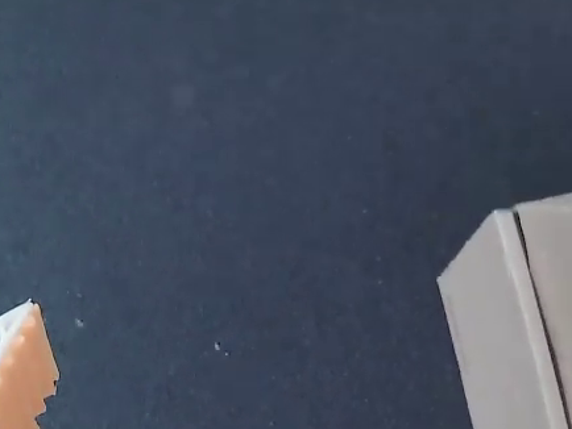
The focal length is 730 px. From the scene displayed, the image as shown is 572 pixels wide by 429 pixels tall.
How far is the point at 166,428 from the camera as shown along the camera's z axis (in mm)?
280

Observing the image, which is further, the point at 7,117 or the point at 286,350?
the point at 7,117

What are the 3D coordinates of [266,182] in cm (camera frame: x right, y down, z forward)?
(-0.8, -1.4, 31.2)

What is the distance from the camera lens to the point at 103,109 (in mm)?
319

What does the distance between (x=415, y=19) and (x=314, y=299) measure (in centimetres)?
14.4

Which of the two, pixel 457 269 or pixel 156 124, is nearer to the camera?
pixel 457 269

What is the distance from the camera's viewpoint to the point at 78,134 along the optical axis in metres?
0.316

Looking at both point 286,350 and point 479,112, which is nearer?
point 286,350

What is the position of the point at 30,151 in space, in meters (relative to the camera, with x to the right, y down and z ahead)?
(-0.117, -0.028, 0.312)

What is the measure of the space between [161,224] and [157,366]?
0.198 feet

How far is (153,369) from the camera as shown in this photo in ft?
0.943

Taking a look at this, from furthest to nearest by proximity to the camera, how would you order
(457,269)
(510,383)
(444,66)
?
(444,66) > (457,269) > (510,383)

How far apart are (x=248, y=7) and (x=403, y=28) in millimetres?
75

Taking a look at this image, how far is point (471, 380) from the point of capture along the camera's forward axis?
0.278 meters

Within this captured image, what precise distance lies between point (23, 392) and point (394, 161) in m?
0.228

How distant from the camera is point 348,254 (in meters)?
0.304

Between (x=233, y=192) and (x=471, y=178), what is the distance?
0.342 feet

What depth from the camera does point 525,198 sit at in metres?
0.313

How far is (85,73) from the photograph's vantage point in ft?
1.064

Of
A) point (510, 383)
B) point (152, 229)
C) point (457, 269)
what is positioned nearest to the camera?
point (510, 383)

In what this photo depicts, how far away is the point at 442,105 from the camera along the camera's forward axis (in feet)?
1.065

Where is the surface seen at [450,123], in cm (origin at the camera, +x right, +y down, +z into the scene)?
(7.4, -4.2, 32.2)

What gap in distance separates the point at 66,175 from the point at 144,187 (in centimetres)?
3.7
